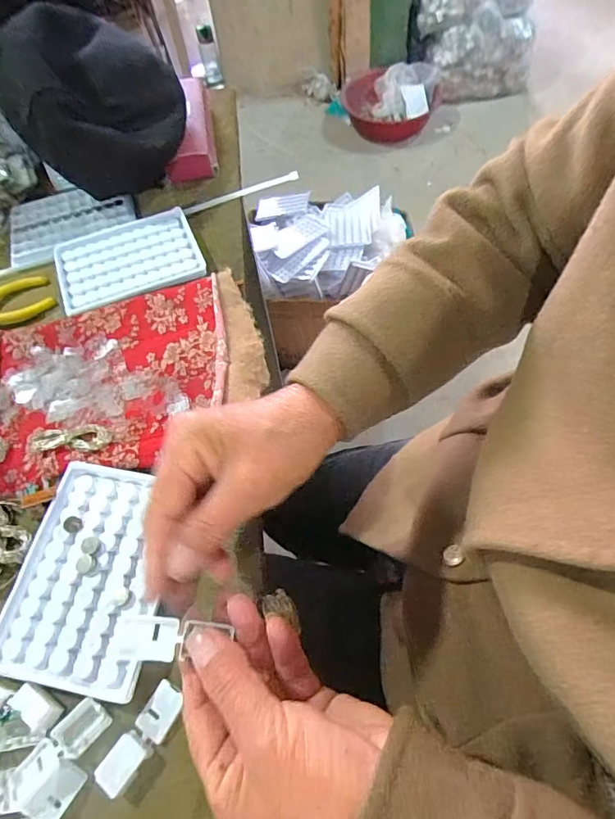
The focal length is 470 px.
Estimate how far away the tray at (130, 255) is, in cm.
44.0
